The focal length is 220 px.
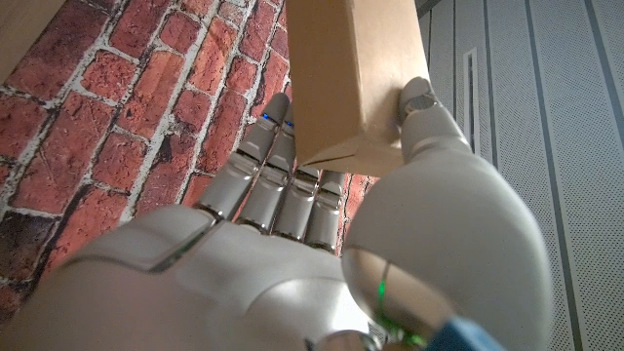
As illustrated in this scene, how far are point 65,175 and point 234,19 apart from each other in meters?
0.451

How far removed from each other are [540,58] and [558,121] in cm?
37.1

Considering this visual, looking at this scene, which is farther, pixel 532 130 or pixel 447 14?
pixel 447 14

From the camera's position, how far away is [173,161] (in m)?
0.436

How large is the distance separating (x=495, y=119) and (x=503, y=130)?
0.079 meters

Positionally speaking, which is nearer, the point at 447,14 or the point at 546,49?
the point at 546,49

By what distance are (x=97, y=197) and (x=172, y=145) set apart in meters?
0.141

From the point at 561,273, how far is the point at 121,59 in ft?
5.082

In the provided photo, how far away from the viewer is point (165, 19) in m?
0.456

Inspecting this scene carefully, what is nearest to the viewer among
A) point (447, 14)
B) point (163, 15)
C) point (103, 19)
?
point (103, 19)

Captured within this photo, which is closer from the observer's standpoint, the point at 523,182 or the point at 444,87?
the point at 523,182

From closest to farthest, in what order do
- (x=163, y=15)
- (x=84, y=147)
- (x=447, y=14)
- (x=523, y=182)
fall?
(x=84, y=147), (x=163, y=15), (x=523, y=182), (x=447, y=14)

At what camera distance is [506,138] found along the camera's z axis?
1.158 m

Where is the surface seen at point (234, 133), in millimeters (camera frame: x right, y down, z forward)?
(-187, -106, 499)

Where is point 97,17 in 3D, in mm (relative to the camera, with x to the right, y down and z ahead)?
(-401, -281, 398)

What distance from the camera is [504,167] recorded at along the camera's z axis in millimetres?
1124

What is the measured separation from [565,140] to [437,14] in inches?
57.25

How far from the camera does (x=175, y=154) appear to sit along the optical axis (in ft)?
1.439

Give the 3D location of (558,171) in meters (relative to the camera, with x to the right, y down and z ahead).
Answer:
(1.082, -0.050, 0.968)

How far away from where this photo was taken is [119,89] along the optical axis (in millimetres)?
402

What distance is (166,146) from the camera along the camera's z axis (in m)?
0.433

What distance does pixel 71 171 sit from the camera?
0.351 metres

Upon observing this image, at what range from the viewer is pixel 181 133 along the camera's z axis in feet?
1.473
